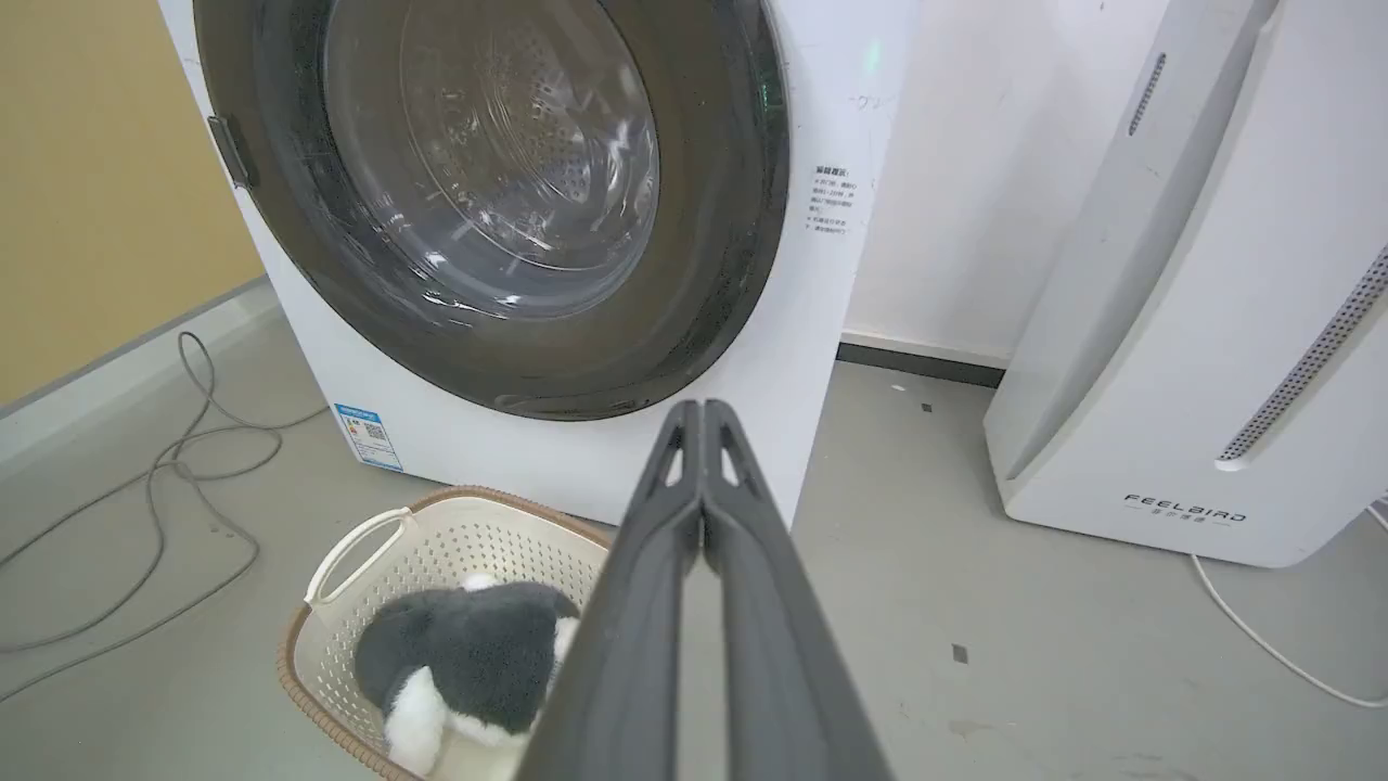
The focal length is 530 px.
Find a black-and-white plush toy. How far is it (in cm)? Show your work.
Position in the image: (460, 647)
Endpoints: (446, 589), (504, 744)
Size in pixels = √((504 − 446)² + (744 − 589)²) = 165 px
Real size ≈ 15.3 cm
Depth = focal length × real size / size in pixels = 530 × 15.3 / 165 = 49.1 cm
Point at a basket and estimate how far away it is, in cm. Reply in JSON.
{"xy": [474, 529], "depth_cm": 58.5}
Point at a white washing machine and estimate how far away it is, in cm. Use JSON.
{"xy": [556, 180], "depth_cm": 47.9}
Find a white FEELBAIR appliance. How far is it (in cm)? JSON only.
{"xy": [1187, 421], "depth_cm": 55.9}
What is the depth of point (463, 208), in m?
0.52
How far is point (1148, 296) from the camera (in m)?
0.53
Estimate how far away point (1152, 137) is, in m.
0.51
